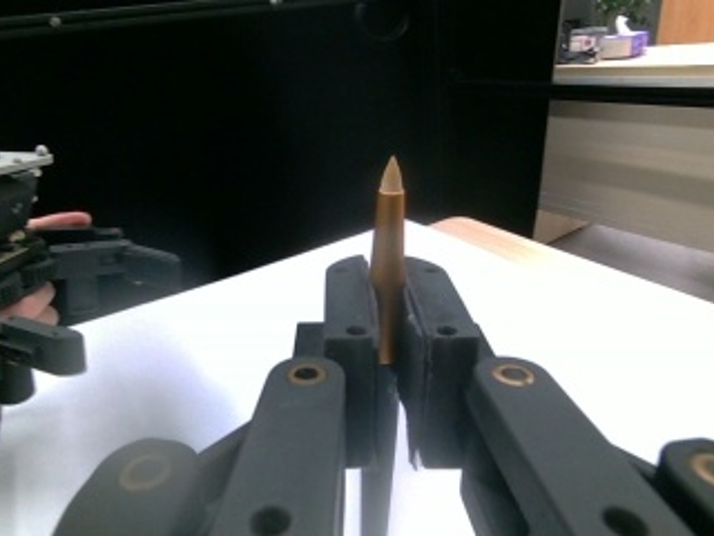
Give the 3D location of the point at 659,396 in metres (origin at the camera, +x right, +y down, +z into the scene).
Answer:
(0.208, 0.088, 0.339)

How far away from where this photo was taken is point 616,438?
1.017 ft

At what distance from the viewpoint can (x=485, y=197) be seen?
4.902 feet

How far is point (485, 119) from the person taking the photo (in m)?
1.393

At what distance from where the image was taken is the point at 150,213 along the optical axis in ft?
3.655

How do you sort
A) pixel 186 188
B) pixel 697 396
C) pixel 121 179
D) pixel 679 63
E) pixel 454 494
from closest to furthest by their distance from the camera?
pixel 454 494 < pixel 697 396 < pixel 121 179 < pixel 186 188 < pixel 679 63

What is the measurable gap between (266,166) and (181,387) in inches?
36.75

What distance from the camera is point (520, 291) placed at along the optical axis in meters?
0.482

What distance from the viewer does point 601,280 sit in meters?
0.525

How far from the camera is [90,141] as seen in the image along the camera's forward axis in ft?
3.312

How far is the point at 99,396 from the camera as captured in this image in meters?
0.398

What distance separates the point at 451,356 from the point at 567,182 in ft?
5.848

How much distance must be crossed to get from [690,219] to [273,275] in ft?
4.389

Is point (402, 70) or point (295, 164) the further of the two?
point (402, 70)

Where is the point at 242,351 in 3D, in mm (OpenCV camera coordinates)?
(-104, 76, 436)

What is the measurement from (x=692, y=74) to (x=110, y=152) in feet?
4.612

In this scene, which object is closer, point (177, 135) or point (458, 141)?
point (177, 135)

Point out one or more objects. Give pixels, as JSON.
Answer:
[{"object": "slim brush", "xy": [387, 255]}]
